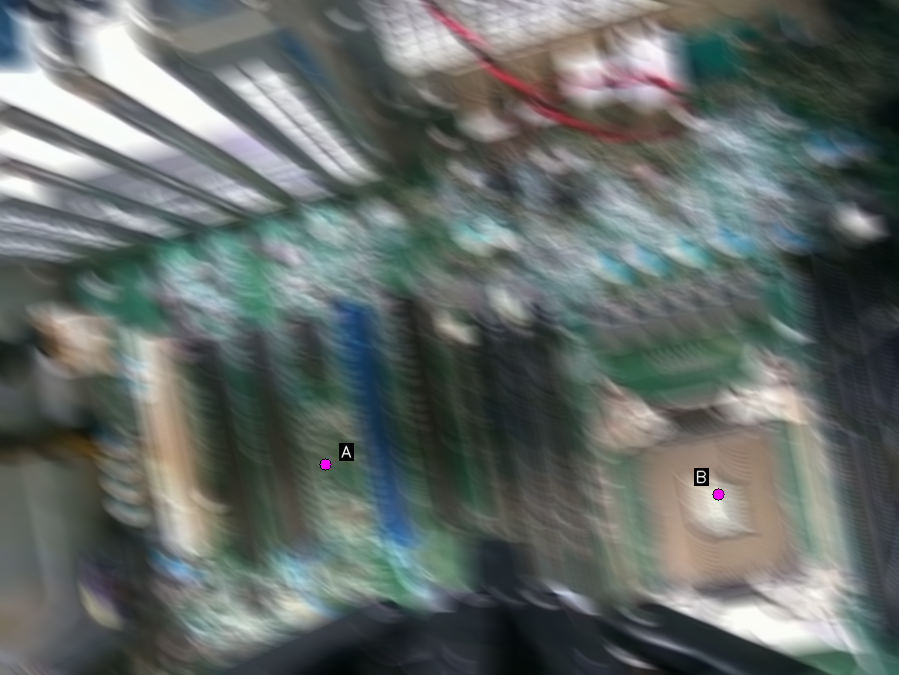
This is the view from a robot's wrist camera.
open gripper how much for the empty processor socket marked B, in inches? about 1.9 in
